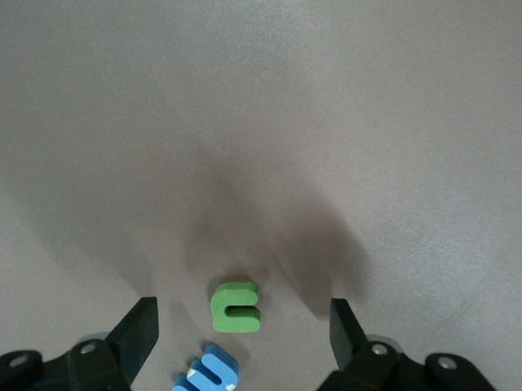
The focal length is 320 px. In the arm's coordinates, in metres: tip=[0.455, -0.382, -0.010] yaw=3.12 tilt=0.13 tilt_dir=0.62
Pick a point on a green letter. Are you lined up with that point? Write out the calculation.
Green letter: at (236, 307)
Going straight down, the gripper lands at: (243, 318)
Gap right in the picture ≈ -0.003 m
Gap up in the picture ≈ 0.008 m
Picture right, in the arm's axes = (cos(yaw), sin(yaw)) = (cos(3.12), sin(3.12)) = (-1.000, 0.022)
Picture up, in the arm's axes = (-sin(yaw), cos(yaw)) = (-0.022, -1.000)
Move = gap right × picture right + gap up × picture up = -0.003 × (-1.000, 0.022) + 0.008 × (-0.022, -1.000) = (0.003, -0.008) m
New position = tip + move = (0.455, -0.382) + (0.003, -0.008) = (0.458, -0.390) m
Length of the move = √(0.003² + (-0.008)²) = 0.009 m
Lined up (within 0.02 m)? 0.009 < 0.02, so yes
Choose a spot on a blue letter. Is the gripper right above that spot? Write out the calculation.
Blue letter: at (208, 372)
Going straight down, the gripper lands at: (243, 318)
Gap right in the picture ≈ -0.019 m
Gap up in the picture ≈ -0.029 m
Picture right, in the arm's axes = (cos(yaw), sin(yaw)) = (cos(3.12), sin(3.12)) = (-1.000, 0.022)
Picture up, in the arm's axes = (-sin(yaw), cos(yaw)) = (-0.022, -1.000)
Move = gap right × picture right + gap up × picture up = -0.019 × (-1.000, 0.022) + (-0.029) × (-0.022, -1.000) = (0.020, 0.029) m
New position = tip + move = (0.455, -0.382) + (0.020, 0.029) = (0.475, -0.353) m
Length of the move = √(0.020² + 0.029²) = 0.035 m
Lined up (within 0.02 m)? 0.035 ≥ 0.02, so no
